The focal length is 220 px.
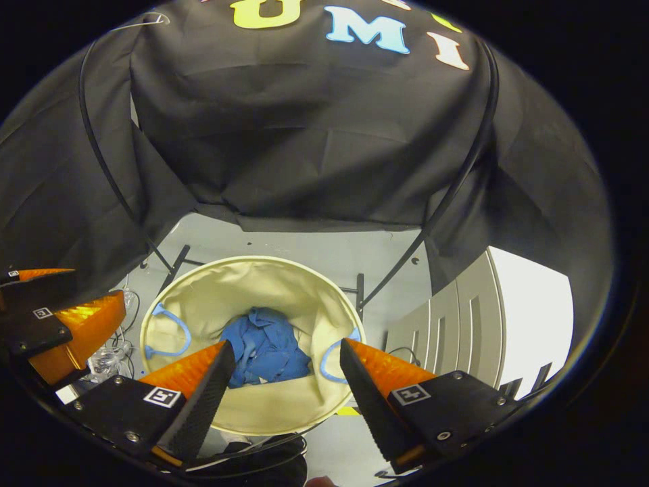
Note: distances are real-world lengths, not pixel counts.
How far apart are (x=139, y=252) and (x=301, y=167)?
822 millimetres

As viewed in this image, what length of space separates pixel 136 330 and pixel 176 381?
2.626ft

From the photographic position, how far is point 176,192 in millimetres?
773

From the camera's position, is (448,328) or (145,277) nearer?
(448,328)

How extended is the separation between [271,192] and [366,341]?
29.03 inches

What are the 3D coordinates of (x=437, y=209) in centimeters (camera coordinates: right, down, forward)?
(21.8, -7.3, 36.8)

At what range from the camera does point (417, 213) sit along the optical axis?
0.985m

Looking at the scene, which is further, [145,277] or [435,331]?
[145,277]

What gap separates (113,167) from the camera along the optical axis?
1.603ft

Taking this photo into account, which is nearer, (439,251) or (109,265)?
(109,265)

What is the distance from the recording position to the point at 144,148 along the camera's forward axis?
0.589m

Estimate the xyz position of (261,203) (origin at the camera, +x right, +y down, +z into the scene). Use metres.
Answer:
(-0.255, -0.192, 0.859)

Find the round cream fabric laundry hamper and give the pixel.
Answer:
(231, 297)

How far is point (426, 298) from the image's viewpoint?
860 millimetres

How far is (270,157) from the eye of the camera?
749 mm

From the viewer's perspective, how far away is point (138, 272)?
2.177ft

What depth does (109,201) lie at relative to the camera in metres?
0.485

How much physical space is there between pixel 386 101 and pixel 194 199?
0.945 m
